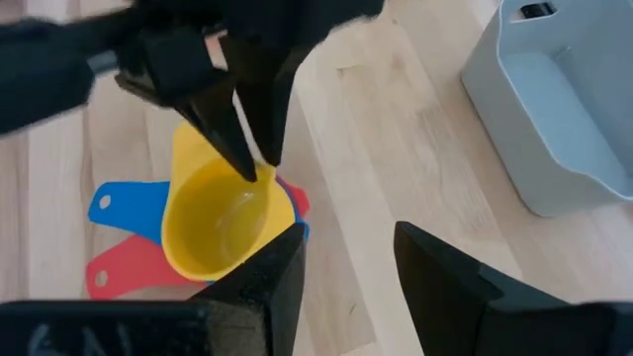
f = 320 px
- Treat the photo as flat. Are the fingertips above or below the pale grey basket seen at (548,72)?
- Below.
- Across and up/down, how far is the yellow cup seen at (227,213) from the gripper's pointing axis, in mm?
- Left by 75 mm and down by 44 mm.
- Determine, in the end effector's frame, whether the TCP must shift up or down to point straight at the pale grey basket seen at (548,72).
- Up.
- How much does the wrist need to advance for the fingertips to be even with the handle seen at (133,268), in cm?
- 7.0 cm.
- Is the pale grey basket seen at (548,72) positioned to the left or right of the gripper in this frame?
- Right.
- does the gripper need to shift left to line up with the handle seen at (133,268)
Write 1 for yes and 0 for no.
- 1
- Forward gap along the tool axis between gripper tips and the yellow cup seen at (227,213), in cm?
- 10.7 cm.
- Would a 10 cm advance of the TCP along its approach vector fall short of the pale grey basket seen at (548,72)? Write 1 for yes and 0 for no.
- 1
